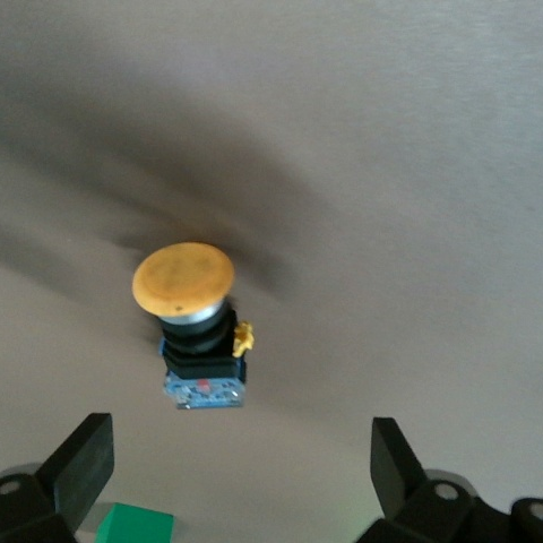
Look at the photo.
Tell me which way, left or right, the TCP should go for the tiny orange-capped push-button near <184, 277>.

left

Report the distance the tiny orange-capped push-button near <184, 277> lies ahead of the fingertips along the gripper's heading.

0.7 centimeters

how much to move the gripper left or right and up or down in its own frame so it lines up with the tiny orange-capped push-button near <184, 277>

left by 2.2 centimeters, then up by 6.1 centimeters

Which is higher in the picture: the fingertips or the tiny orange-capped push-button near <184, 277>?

the tiny orange-capped push-button near <184, 277>

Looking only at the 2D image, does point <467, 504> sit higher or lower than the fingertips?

lower

